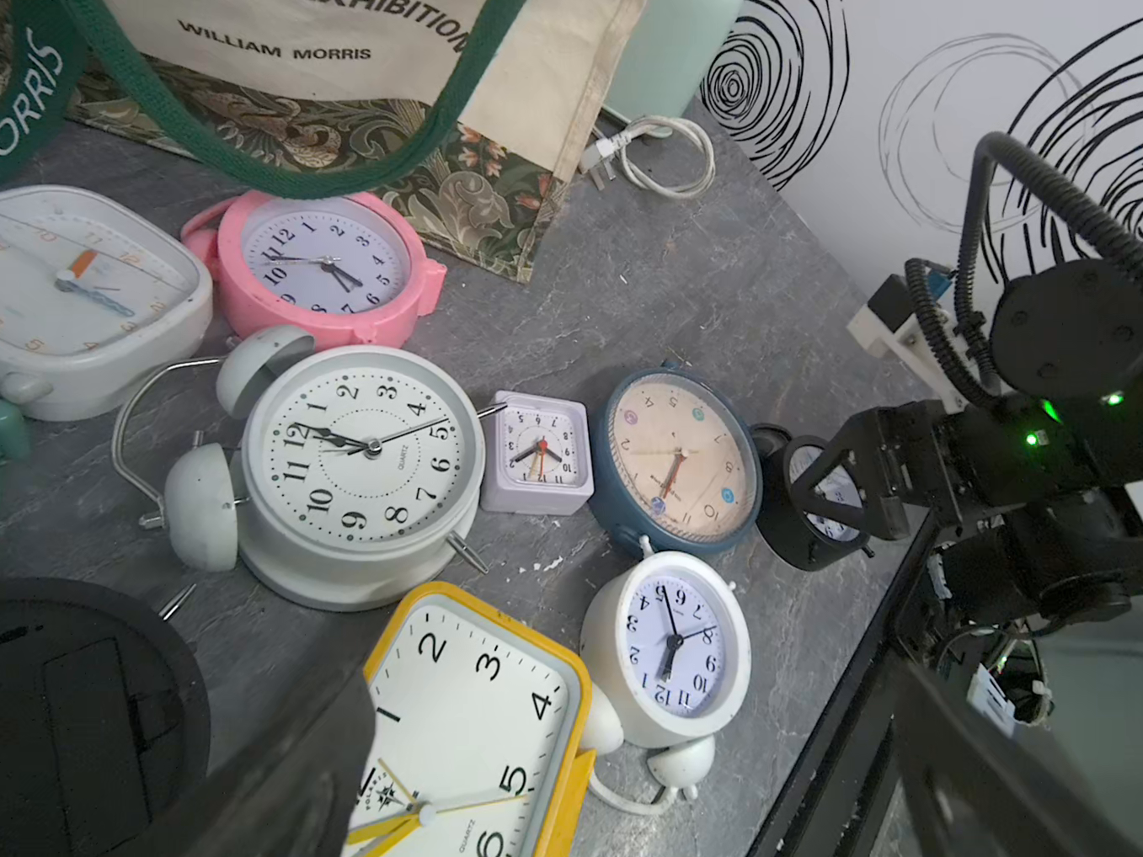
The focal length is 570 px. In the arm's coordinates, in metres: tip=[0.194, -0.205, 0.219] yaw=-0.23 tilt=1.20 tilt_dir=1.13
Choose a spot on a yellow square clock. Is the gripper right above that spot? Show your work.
Yellow square clock: at (473, 787)
Spot straight below the gripper: (410, 779)
Error right in the image ≈ 0.026 m
Error up in the image ≈ -0.001 m
Image right, in the arm's axes = (cos(yaw), sin(yaw)) = (cos(-0.23), sin(-0.23)) = (0.974, -0.228)
Image up, in the arm's axes = (-sin(yaw), cos(yaw)) = (0.228, 0.974)
Move = error right × image right + error up × image up = 0.026 × (0.974, -0.228) + (-0.001) × (0.228, 0.974) = (0.025, -0.007) m
Goal = tip + move = (0.194, -0.205) + (0.025, -0.007) = (0.219, -0.212) m
Distance to move = √(0.025² + (-0.007)²) = 0.026 m
Lined up (within 0.02 m)? 0.026 ≥ 0.02, so no
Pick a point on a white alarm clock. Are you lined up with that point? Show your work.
White alarm clock: at (46, 292)
Spot straight below the gripper: (410, 779)
Error right in the image ≈ -0.192 m
Error up in the image ≈ 0.155 m
Image right, in the arm's axes = (cos(yaw), sin(yaw)) = (cos(-0.23), sin(-0.23)) = (0.974, -0.228)
Image up, in the arm's axes = (-sin(yaw), cos(yaw)) = (0.228, 0.974)
Move = error right × image right + error up × image up = -0.192 × (0.974, -0.228) + 0.155 × (0.228, 0.974) = (-0.152, 0.195) m
Goal = tip + move = (0.194, -0.205) + (-0.152, 0.195) = (0.042, -0.010) m
Distance to move = √((-0.152)² + 0.195²) = 0.247 m
Lined up (within 0.02 m)? 0.247 ≥ 0.02, so no
